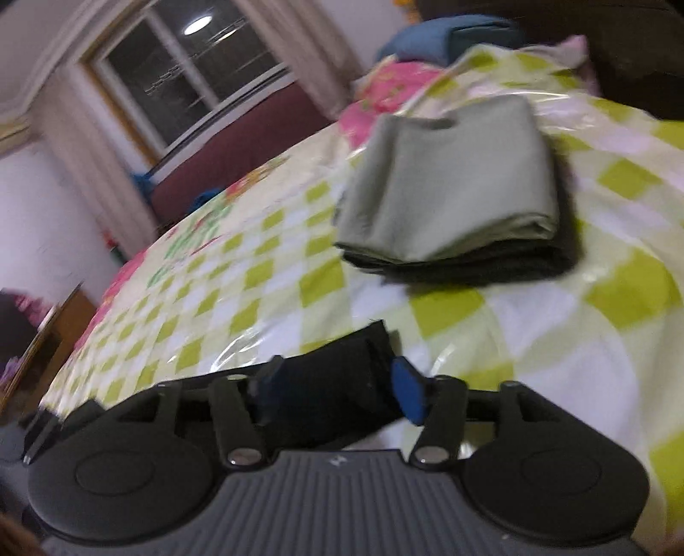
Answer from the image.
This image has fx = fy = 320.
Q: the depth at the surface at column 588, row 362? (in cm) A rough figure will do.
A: 13 cm
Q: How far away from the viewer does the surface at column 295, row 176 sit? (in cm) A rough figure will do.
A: 75 cm
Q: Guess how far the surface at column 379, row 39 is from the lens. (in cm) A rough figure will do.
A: 169 cm
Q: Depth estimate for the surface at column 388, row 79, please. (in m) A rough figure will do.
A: 0.68 m
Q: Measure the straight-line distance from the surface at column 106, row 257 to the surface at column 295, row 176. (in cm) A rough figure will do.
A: 248 cm
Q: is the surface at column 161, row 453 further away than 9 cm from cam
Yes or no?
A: no
